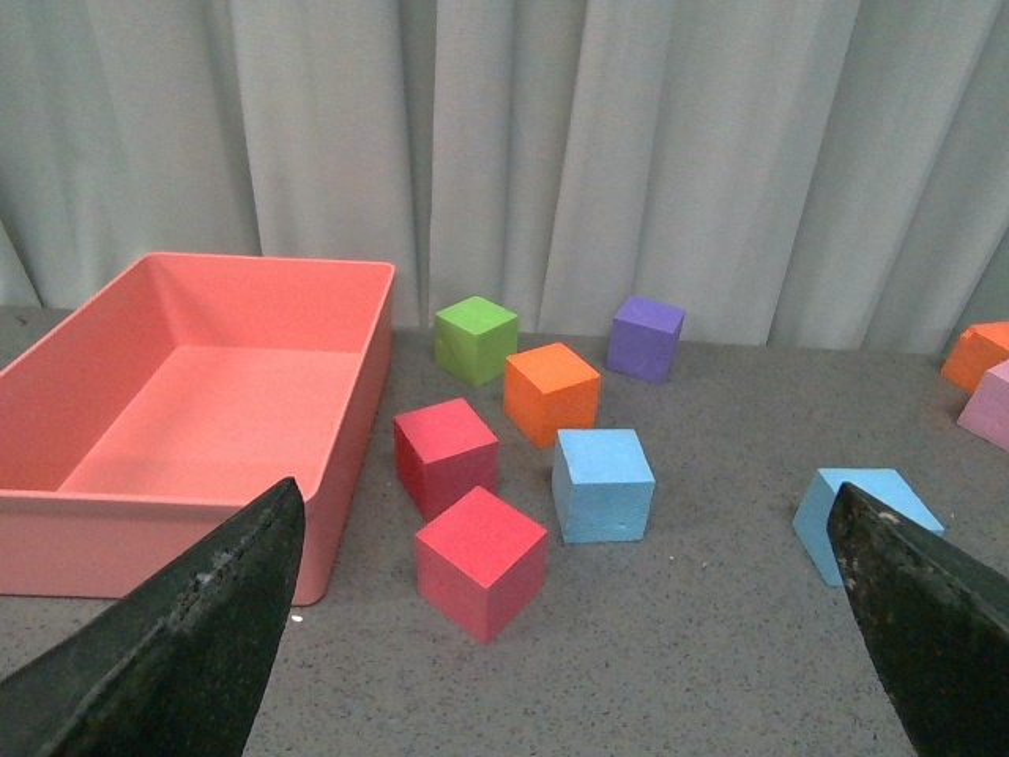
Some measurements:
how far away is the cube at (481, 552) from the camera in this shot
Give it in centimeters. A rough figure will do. 38
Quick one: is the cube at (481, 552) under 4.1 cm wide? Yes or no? no
